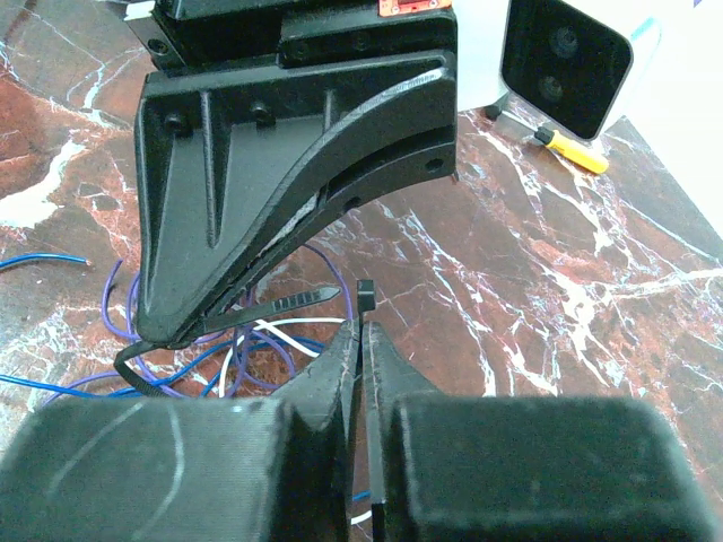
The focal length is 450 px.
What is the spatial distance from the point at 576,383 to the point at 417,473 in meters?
0.29

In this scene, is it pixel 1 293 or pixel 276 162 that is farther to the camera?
pixel 1 293

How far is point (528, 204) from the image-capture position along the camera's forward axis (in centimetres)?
38.2

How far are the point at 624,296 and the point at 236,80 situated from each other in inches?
13.53

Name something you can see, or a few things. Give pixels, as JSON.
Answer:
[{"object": "zip tie", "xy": [282, 305]}]

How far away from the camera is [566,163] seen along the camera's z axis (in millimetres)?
460

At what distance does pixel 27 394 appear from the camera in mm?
166

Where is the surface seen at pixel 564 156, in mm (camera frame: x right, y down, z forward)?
(210, -124, 463)

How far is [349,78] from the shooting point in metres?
0.13

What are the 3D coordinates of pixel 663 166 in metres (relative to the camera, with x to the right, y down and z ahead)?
(0.385, -0.138, 0.564)

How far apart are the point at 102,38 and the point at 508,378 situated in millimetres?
349

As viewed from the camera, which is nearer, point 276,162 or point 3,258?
point 276,162

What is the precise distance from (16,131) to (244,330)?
0.16 metres

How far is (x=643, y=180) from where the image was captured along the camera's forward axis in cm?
51.2

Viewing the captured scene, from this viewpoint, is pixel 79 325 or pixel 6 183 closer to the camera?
pixel 79 325

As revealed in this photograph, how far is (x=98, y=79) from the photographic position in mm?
276

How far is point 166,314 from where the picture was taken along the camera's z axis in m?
0.13

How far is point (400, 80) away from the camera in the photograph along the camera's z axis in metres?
0.13
